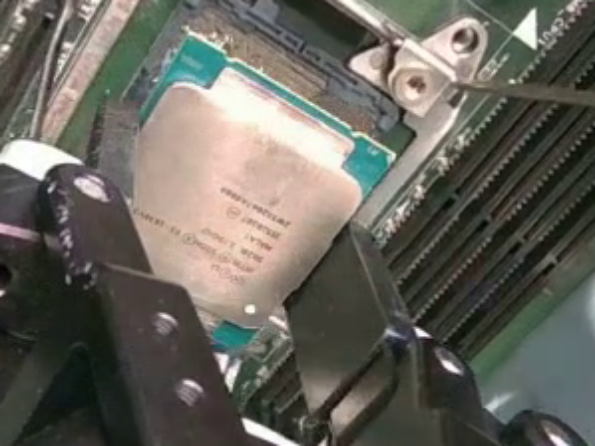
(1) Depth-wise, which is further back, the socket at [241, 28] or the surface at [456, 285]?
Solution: the surface at [456, 285]
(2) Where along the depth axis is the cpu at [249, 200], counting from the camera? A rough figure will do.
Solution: 144 mm
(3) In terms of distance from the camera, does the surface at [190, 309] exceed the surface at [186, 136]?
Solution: nope
